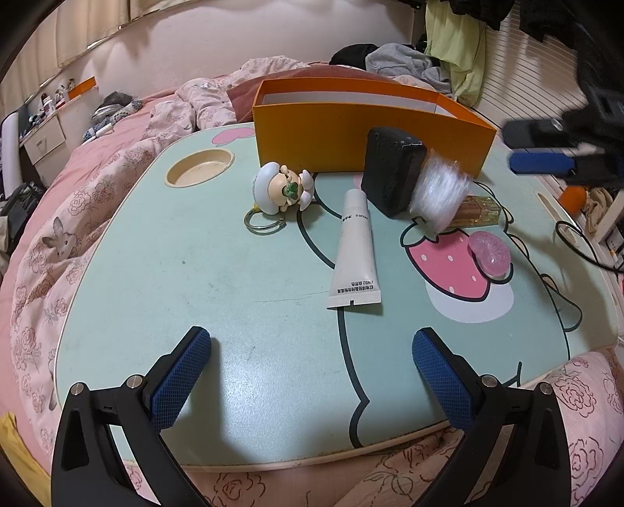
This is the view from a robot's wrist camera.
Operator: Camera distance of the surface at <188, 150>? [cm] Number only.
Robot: 24.9
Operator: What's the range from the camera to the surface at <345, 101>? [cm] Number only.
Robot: 25.0
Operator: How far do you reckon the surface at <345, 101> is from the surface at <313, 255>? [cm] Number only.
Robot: 22.6
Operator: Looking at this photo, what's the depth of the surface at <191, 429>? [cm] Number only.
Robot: 8.2
